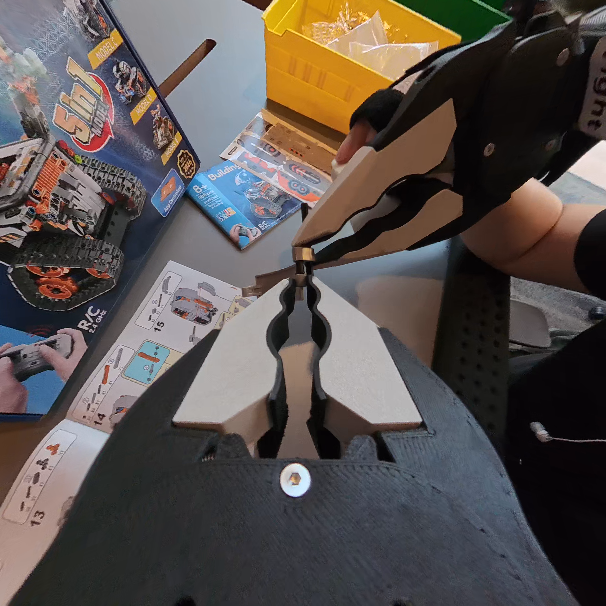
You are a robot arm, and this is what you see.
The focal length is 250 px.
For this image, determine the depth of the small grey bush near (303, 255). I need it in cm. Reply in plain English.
The z-distance from the camera to the small grey bush near (303, 255) is 14.8 centimetres.
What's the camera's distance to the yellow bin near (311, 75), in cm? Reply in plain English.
The z-distance from the camera to the yellow bin near (311, 75) is 37.6 centimetres.
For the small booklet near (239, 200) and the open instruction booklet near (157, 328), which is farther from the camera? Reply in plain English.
From the camera's viewpoint, the farther of the small booklet near (239, 200) and the open instruction booklet near (157, 328) is the small booklet.
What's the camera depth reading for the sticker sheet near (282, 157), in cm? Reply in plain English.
The sticker sheet near (282, 157) sits 39.4 centimetres from the camera.
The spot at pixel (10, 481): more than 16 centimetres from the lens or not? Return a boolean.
True
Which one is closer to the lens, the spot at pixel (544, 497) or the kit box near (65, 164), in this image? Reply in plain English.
Between the spot at pixel (544, 497) and the kit box near (65, 164), the one more in the foreground is the kit box near (65, 164).
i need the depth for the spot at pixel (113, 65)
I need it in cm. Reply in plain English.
From where the picture was taken, the spot at pixel (113, 65) is about 21.7 centimetres away.
